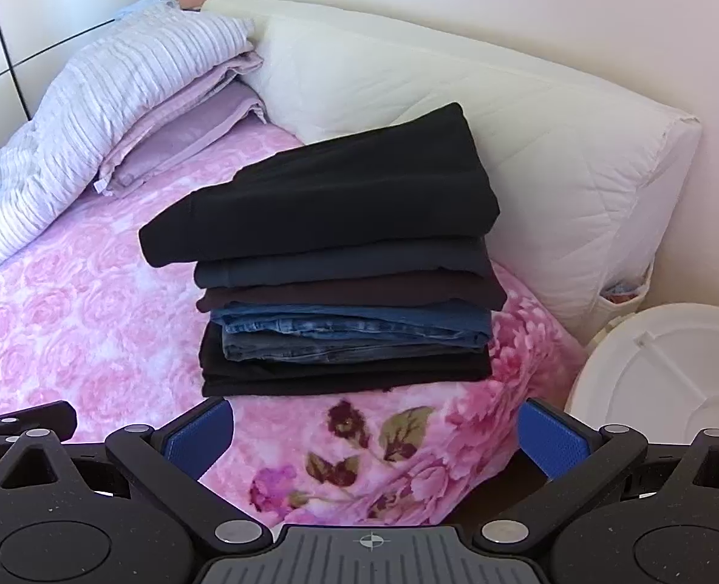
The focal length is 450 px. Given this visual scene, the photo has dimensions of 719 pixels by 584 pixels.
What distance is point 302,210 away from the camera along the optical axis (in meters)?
0.418

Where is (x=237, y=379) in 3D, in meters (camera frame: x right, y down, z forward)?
(-0.142, 0.100, 0.503)

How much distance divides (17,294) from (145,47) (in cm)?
56.3

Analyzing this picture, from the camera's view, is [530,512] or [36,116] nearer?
[530,512]

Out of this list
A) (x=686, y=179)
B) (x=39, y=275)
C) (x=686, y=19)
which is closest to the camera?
(x=686, y=19)

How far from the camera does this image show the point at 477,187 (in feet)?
1.346

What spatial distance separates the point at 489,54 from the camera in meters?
0.561

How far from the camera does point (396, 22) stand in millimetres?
703

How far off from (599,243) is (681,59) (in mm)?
280

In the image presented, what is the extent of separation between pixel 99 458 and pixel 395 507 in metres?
0.473

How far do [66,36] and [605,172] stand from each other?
2059 millimetres

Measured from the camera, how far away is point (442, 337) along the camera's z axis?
0.467 meters

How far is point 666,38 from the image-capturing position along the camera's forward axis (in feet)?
1.355

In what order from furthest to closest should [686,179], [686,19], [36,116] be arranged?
1. [36,116]
2. [686,179]
3. [686,19]

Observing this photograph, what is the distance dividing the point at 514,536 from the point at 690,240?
67.3cm

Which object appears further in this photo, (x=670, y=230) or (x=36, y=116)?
(x=36, y=116)

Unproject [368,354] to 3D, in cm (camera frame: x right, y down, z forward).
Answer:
(0.9, 6.9, 49.2)

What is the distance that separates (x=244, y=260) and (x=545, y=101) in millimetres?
402

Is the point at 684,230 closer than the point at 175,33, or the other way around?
the point at 684,230

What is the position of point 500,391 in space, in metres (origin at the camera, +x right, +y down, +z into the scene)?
(0.164, 0.116, 0.498)

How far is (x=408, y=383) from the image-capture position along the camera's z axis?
49.4cm

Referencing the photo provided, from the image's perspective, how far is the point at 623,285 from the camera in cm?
58.2

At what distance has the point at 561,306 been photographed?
0.591 meters
